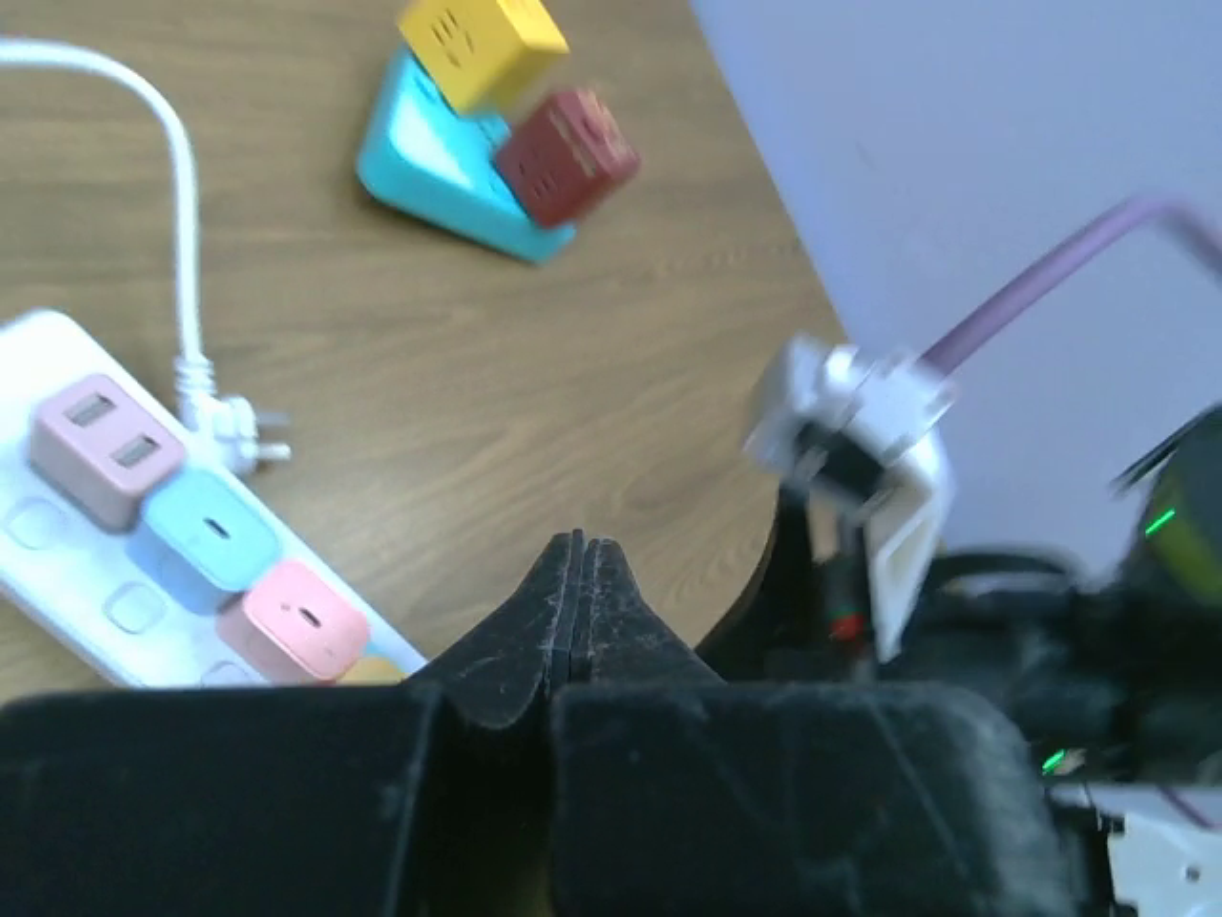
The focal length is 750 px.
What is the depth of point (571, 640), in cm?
9.2
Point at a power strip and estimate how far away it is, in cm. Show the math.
Location: (138, 549)
Endpoints: (67, 645), (230, 476)
Size in pixels = √((230 − 67)² + (645 − 476)²) = 235 px
Real size ≈ 7.9 cm
Distance from the camera = focal length × real size / size in pixels = 750 × 7.9 / 235 = 25.2 cm
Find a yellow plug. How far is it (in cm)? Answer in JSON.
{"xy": [482, 48], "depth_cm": 40.1}
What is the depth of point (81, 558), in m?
0.253
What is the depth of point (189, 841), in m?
0.030
